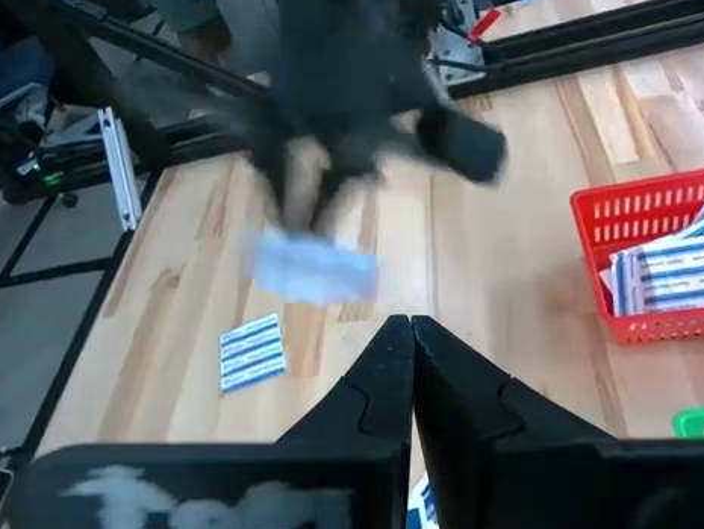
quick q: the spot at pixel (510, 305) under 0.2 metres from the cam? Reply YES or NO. NO
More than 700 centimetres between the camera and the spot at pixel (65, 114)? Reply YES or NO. NO
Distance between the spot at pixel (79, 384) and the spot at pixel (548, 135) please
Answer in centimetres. 52.9 centimetres
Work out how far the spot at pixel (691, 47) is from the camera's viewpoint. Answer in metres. 0.493 metres
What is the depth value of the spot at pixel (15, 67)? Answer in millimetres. 2221 millimetres
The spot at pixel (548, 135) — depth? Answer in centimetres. 48.6 centimetres
